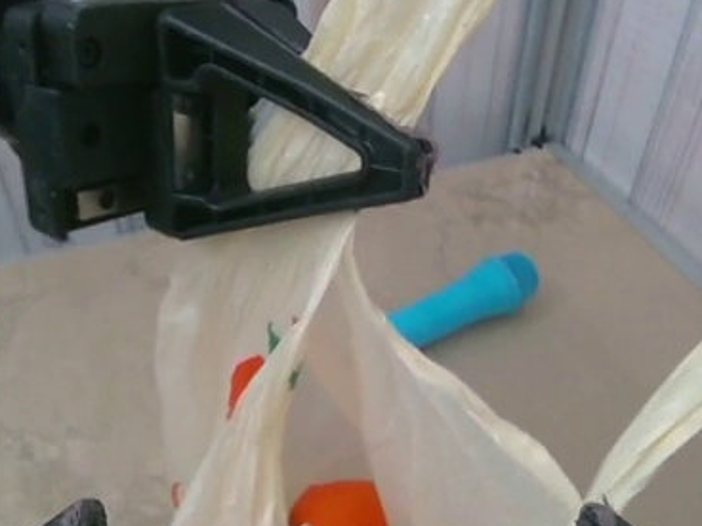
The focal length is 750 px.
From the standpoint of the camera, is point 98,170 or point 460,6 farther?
point 98,170

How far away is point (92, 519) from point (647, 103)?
74.8cm

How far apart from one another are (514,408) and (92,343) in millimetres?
334

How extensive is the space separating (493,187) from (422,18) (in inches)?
24.27

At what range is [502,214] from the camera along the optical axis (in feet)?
2.43

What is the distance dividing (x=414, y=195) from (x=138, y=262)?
533mm

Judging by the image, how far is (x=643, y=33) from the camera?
0.72m

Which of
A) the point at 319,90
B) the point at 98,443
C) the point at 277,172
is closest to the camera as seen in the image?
the point at 319,90

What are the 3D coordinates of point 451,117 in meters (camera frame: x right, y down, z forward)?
(0.112, -0.164, 0.855)

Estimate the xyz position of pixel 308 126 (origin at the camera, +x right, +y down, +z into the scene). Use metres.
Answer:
(-0.012, -0.037, 0.206)

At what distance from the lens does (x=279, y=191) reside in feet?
0.69

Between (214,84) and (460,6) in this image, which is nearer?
(460,6)

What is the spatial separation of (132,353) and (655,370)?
1.345ft

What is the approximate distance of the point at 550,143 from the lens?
0.88 metres

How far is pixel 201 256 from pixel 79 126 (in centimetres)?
6.3

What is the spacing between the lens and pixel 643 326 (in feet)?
2.04

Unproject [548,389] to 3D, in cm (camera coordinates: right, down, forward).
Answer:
(14.9, 9.6, 56.8)

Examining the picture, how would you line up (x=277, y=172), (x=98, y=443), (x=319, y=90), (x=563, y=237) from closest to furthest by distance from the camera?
(x=319, y=90) < (x=277, y=172) < (x=98, y=443) < (x=563, y=237)

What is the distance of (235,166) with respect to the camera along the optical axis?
0.723 feet

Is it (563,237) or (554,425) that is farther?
(563,237)

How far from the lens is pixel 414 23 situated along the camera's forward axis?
17.6 cm

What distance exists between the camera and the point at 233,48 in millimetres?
196

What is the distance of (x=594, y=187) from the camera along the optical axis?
0.80 metres
